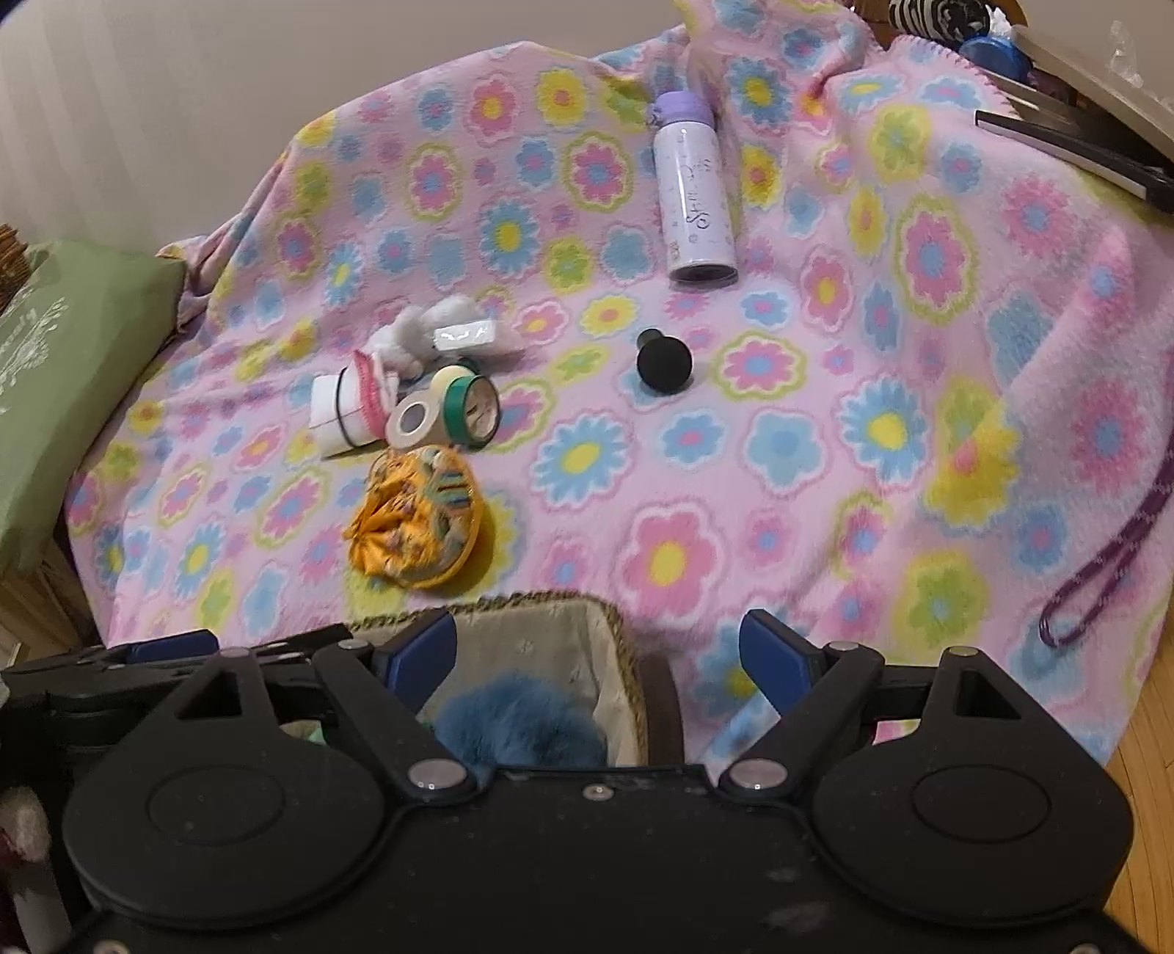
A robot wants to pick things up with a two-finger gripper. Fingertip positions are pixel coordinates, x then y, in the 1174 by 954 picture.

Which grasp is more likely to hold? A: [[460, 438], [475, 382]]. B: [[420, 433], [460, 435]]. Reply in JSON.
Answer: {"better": "A", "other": "finger_hits_object"}

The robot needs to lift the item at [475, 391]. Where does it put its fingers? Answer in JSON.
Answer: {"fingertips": [[437, 412], [496, 418]]}

